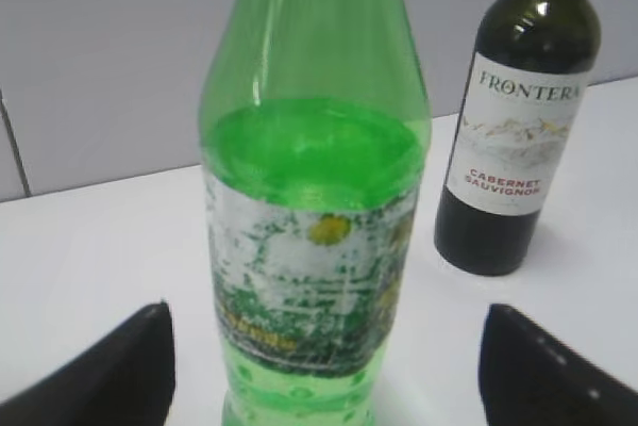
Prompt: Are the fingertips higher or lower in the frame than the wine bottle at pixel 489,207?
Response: Lower.

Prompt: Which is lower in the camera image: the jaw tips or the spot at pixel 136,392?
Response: The spot at pixel 136,392.

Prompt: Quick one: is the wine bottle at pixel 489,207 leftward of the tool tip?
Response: Nope.

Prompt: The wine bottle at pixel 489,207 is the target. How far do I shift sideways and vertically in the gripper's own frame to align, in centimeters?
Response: right 8.8, down 2.6

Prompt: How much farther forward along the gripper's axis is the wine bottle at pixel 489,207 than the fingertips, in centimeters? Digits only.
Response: 15.7

